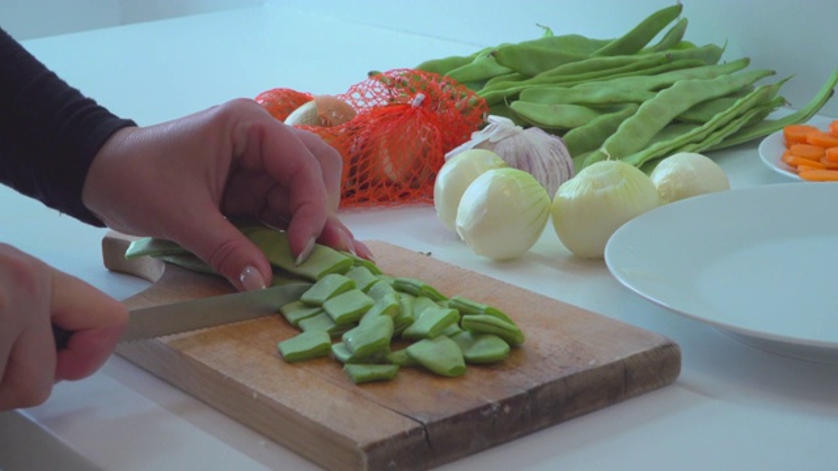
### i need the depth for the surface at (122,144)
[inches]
Approx. 38.2 inches

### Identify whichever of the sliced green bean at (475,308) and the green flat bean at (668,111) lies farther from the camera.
The green flat bean

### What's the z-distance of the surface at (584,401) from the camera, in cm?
Approx. 83.5 centimeters

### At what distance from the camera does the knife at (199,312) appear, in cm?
Approx. 87.4 centimeters

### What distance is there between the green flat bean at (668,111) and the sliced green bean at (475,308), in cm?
Approx. 34.8 centimeters

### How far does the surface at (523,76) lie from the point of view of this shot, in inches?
Approx. 50.7 inches

